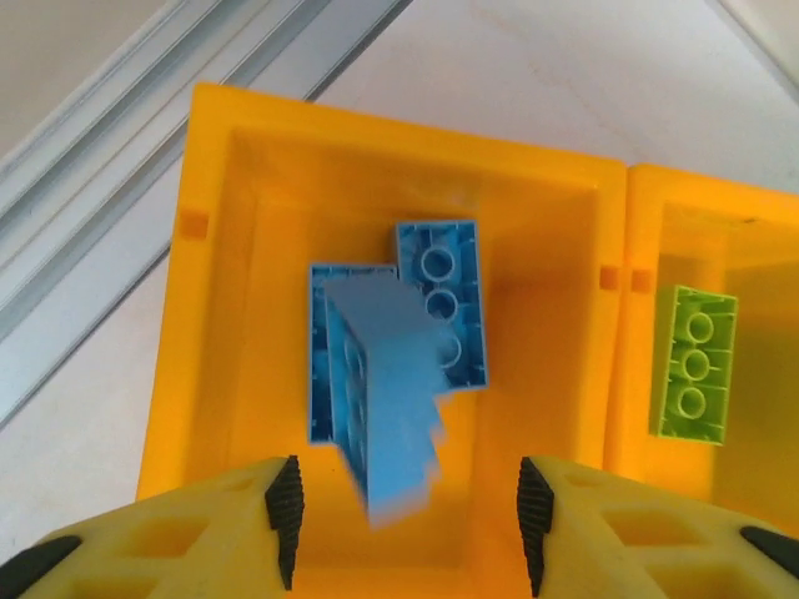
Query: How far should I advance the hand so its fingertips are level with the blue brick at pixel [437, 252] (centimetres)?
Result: 9.9 cm
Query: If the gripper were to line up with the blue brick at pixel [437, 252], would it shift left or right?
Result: Right
